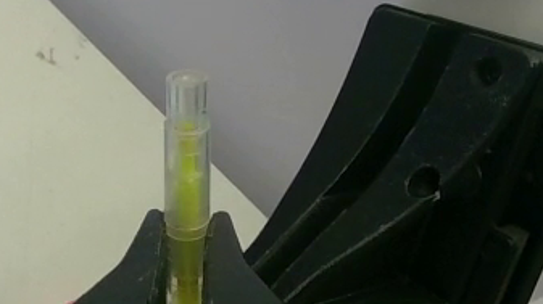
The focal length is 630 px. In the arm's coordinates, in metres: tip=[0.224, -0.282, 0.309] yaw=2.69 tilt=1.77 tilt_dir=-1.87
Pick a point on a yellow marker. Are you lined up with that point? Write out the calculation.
Yellow marker: at (187, 169)
Where the gripper would land if lowered vertically: below the picture
Offset right in the picture ≈ -0.015 m
Offset up in the picture ≈ -0.005 m (measured parallel to the ground, though from here the point appears above the landing spot)
Picture right, in the arm's axes = (cos(yaw), sin(yaw)) = (cos(2.69), sin(2.69)) = (-0.900, 0.436)
Picture up, in the arm's axes = (-sin(yaw), cos(yaw)) = (-0.436, -0.900)
Move = offset right · picture right + offset up · picture up = -0.015 · (-0.900, 0.436) + (-0.005) · (-0.436, -0.900) = (0.016, -0.002) m
Target = tip + move = (0.224, -0.282) + (0.016, -0.002) = (0.240, -0.284) m
Distance to move = √(0.016² + (-0.002)²) = 0.016 m
Lined up (within 0.02 m)? 0.016 < 0.02, so yes
